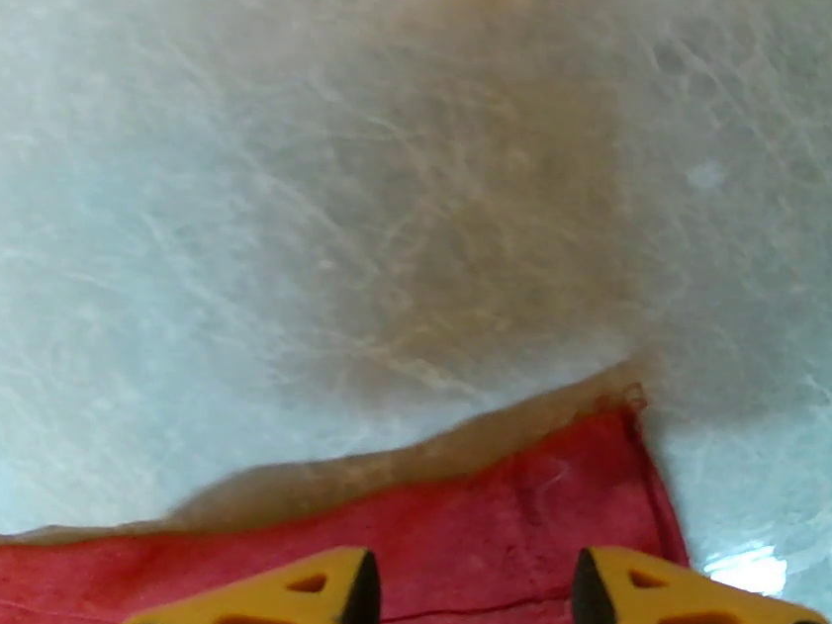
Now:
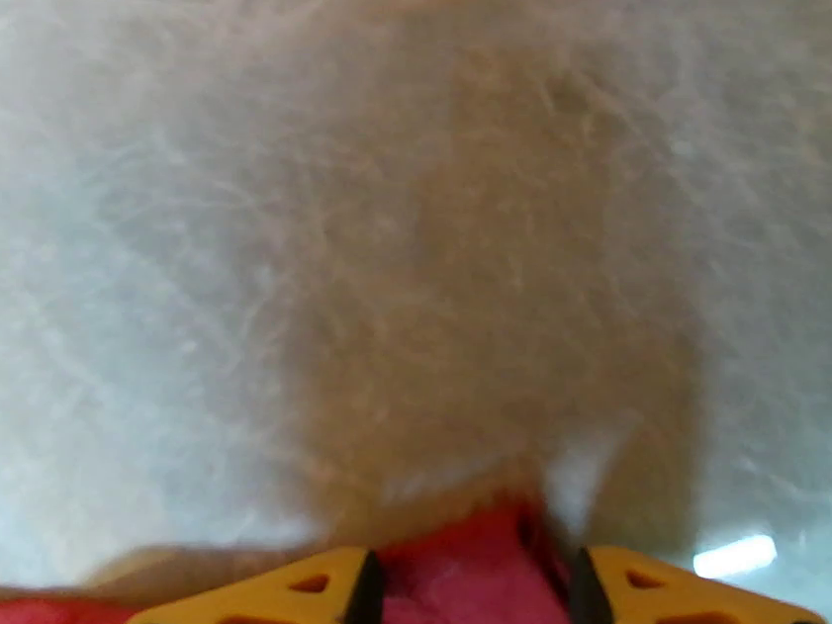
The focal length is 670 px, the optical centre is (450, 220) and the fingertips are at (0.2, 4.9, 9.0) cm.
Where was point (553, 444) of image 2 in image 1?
[649, 354]
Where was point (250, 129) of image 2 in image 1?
[403, 72]
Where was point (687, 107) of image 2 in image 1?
[761, 73]
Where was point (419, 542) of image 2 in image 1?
[525, 449]
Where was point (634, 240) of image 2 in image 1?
[720, 177]
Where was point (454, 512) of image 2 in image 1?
[560, 419]
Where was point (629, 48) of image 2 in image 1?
[717, 24]
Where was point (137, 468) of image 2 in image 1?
[252, 387]
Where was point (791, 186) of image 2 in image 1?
out of view
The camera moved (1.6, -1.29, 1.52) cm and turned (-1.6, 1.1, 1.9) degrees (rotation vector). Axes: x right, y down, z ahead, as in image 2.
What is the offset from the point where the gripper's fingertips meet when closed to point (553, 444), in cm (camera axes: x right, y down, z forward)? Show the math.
Match in image 1: (649, 354)
Lens distortion: small
Corrected for the turn = (649, 354) rotated by (1.6, -1.1, -1.9) degrees = (638, 328)
Shift in y = 328 - 444 = -116 px
Pixels from centre = 328 - 220 = 108 px
Depth = (focal length × move down - pixels from centre × move ahead) / shift = (670 × (-1.29) - 108 × 1.52) / (-116) = (-864.3 - 164.16) / (-116) = -1028.46 / (-116) = 8.9 cm
Right of the camera = (x - centre x) × depth / focal length = (553 - 450) × 8.9 / 670 = 1.4 cm
Down from the camera = (y - centre y) × depth / focal length = (444 - 220) × 8.9 / 670 = 3.0 cm
From the fingertips = (right, down, depth) - fingertips = (1.4, 3.0, 8.9) - (0.2, 4.9, 9.0) = (1.2, -1.9, -0.1) cm
Would closing now pinch that exact spot? maybe
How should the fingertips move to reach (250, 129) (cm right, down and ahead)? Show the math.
Match in image 1: (403, 72)
Lens distortion: small
Corrected for the turn = (403, 72) rotated by (1.6, -1.1, -1.9) degrees = (384, 54)
Shift in x = 384 - 250 = 134 px
Pixels from centre = 384 - 450 = -66 px
Depth = (focal length × move right - pixels from centre × move ahead) / shift = (670 × 1.6 - (-66) × 1.52) / 134 = (1072 - (-100.32)) / 134 = 1172.32 / 134 = 8.7 cm
Right of the camera = (x - centre x) × depth / focal length = (250 - 450) × 8.7 / 670 = -2.6 cm
Down from the camera = (y - centre y) × depth / focal length = (129 - 220) × 8.7 / 670 = -1.2 cm
From the fingertips = (right, down, depth) - fingertips = (-2.6, -1.2, 8.7) - (0.2, 4.9, 9.0) = (-2.8, -6.1, -0.3) cm
Would closing now pinch that exact spot? no
